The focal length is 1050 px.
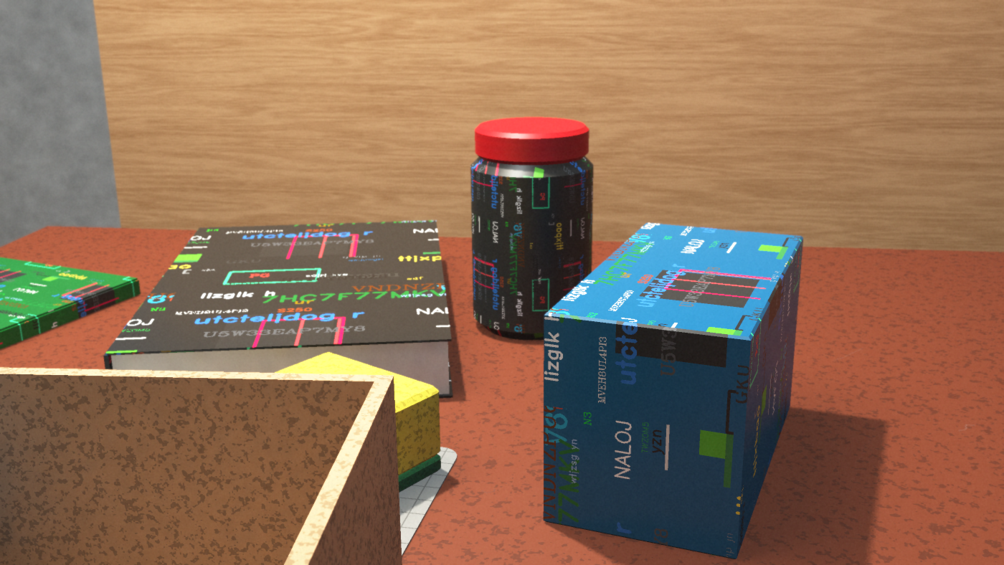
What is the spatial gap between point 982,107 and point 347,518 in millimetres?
681

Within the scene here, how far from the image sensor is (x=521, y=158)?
0.493 meters

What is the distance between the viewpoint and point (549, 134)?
491 millimetres

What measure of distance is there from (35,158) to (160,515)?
2951 millimetres

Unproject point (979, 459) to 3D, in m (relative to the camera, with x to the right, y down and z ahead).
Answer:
(0.181, 0.067, 0.396)

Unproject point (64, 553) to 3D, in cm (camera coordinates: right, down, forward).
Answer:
(-12.7, 7.8, 30.3)

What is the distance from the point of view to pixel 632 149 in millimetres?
807

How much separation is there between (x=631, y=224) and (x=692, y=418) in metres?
0.511

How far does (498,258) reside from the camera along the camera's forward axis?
510mm

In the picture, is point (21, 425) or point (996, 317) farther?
point (996, 317)

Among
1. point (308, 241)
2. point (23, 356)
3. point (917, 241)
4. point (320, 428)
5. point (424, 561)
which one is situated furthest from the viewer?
point (917, 241)

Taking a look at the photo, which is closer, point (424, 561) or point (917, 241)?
point (424, 561)

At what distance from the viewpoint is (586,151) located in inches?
20.03

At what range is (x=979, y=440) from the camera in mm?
411

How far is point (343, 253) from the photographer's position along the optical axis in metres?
0.579

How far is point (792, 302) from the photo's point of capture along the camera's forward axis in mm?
406

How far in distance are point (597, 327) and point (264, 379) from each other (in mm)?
105
